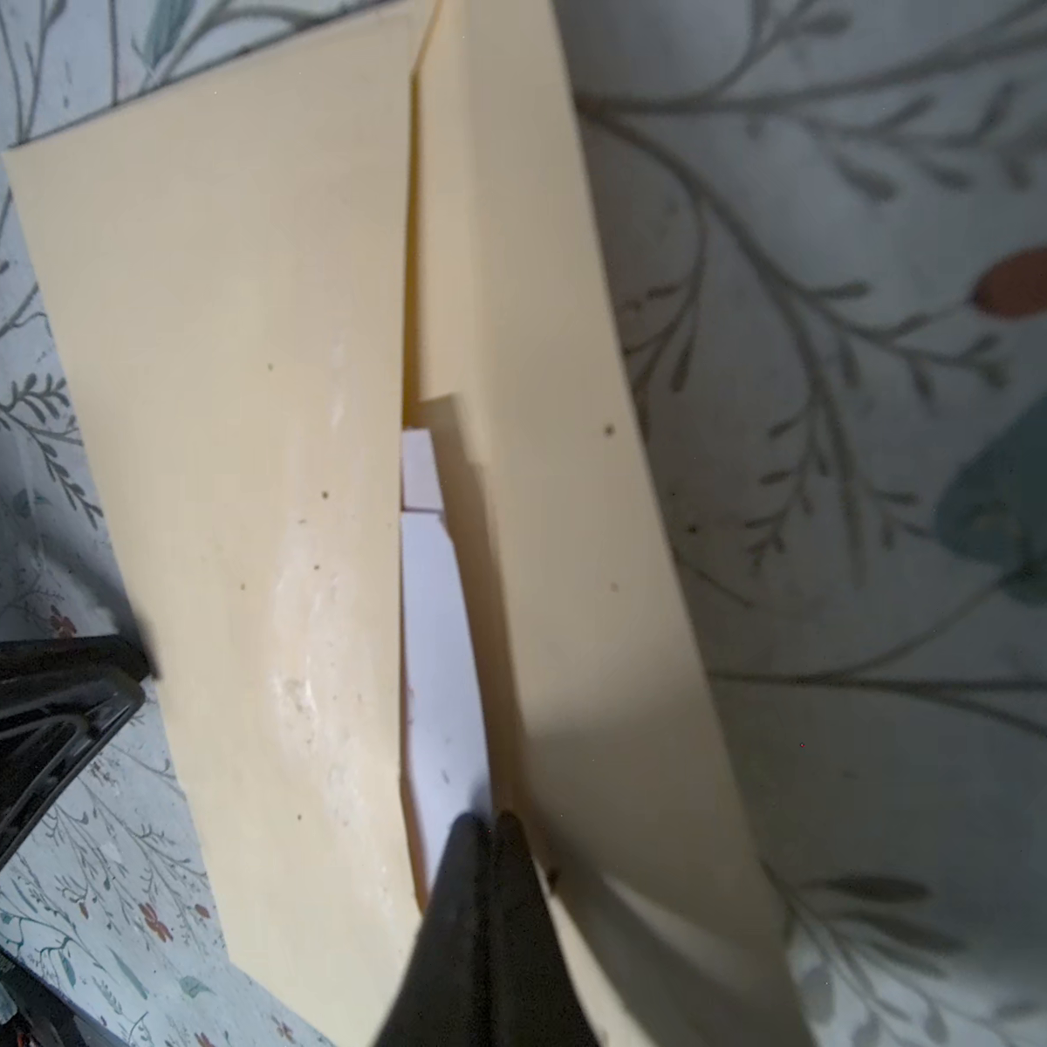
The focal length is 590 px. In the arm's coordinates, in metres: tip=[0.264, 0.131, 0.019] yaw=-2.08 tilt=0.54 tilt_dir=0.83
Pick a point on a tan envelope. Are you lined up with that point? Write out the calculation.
Tan envelope: at (312, 237)
Spot straight below the gripper: (516, 793)
Error right in the image ≈ -0.033 m
Error up in the image ≈ 0.086 m
Image right, in the arm's axes = (cos(yaw), sin(yaw)) = (cos(-2.08), sin(-2.08)) = (-0.487, -0.873)
Image up, in the arm's axes = (-sin(yaw), cos(yaw)) = (0.873, -0.487)
Move = error right × image right + error up × image up = -0.033 × (-0.487, -0.873) + 0.086 × (0.873, -0.487) = (0.091, -0.013) m
Goal = tip + move = (0.264, 0.131) + (0.091, -0.013) = (0.355, 0.118) m
Length of the move = √(0.091² + (-0.013)²) = 0.092 m
Lined up (within 0.02 m)? 0.092 ≥ 0.02, so no
